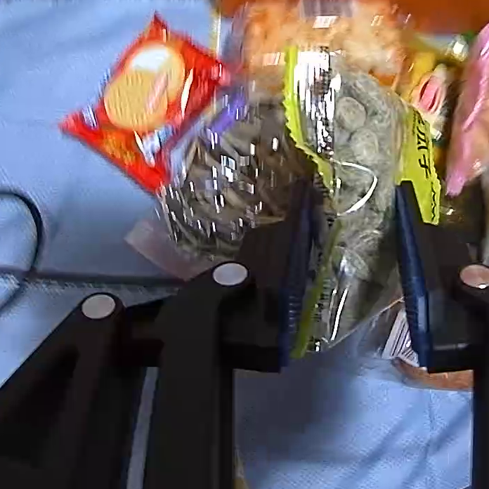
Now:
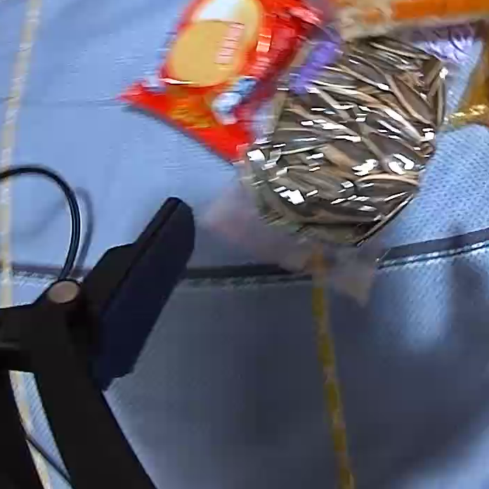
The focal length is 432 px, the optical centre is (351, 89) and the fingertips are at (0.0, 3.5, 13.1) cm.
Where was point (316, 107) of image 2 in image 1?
[222, 157]
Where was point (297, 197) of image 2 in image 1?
[200, 228]
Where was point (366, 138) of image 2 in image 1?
[259, 187]
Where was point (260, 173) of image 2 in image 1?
[173, 206]
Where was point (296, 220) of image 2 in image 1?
[198, 246]
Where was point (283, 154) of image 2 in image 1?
[193, 194]
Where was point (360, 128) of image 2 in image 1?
[255, 179]
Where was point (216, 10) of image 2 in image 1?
[146, 61]
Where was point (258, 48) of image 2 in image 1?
[179, 99]
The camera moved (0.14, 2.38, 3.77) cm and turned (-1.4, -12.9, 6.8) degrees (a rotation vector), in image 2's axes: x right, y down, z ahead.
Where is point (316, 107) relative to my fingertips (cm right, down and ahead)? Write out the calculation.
In image 1: (222, 157)
Lens distortion: too large to triangulate
Estimated depth ≈ 15.5 cm
Right of the camera = (x - centre x) × depth / focal length = (316 - 351) × 15.5 / 432 = -1.3 cm
Down from the camera = (y - centre y) × depth / focal length = (107 - 89) × 15.5 / 432 = 0.6 cm
Offset = (right, down, depth) - fingertips = (-1.3, 0.6, 15.5) - (0.0, 3.5, 13.1) = (-1.3, -2.9, 2.4) cm
Between the fingers? no
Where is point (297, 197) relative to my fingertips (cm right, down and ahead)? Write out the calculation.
In image 1: (200, 228)
Lens distortion: too large to triangulate
Estimated depth ≈ 14.6 cm
Right of the camera = (x - centre x) × depth / focal length = (297 - 351) × 14.6 / 432 = -1.8 cm
Down from the camera = (y - centre y) × depth / focal length = (197 - 89) × 14.6 / 432 = 3.6 cm
Offset = (right, down, depth) - fingertips = (-1.8, 3.6, 14.6) - (0.0, 3.5, 13.1) = (-1.8, 0.1, 1.5) cm
Between the fingers? maybe
